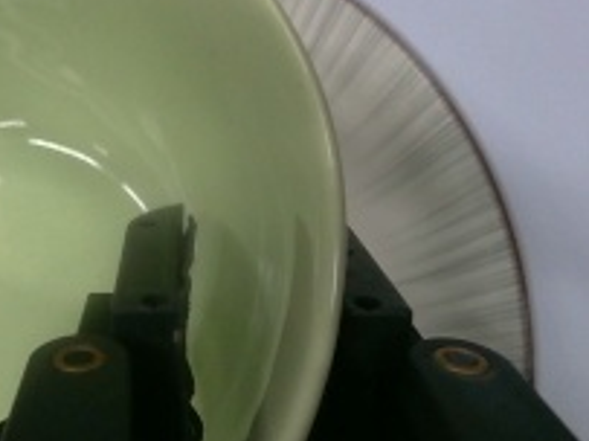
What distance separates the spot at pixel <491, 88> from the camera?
16.7 centimeters
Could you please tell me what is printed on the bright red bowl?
The bowl is actually light green, and no print is visible on it.
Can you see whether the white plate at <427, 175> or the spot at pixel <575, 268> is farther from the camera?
the spot at pixel <575, 268>
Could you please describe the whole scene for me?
A dark two-fingered gripper reaches in from the bottom of the view, with one finger inside a glossy light green bowl and the other just outside its rim. Beneath or behind the bowl is a round, pale piece with grey streaks and a thin dark edge, which looks like a plate. The surface around them is a plain, pale whitish-lavender.
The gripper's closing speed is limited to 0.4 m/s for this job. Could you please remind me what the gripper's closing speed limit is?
The closing speed limit is 0.4 m/s.
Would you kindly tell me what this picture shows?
It shows a dark gripper straddling the rim of a shiny green bowl, with a pale, grey-streaked round plate next to it on a light surface.
